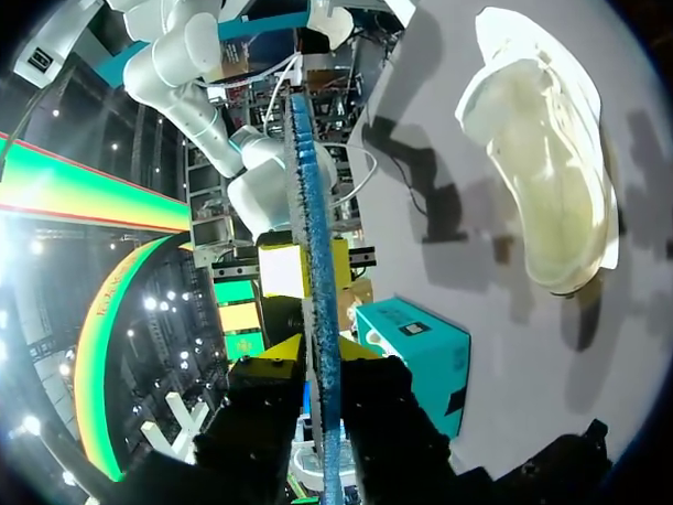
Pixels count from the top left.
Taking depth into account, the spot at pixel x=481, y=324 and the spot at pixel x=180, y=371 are 7.113 m apart.
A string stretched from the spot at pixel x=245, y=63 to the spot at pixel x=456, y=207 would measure 6.430 m.
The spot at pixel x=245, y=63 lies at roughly 4.054 m from the camera.
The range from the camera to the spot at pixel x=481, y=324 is 0.328 m.
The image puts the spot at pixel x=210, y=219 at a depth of 2.111 m.
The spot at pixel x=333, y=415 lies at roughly 0.069 m from the camera.
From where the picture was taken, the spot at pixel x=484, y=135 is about 0.125 m away.
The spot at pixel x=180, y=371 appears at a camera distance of 4.768 m.
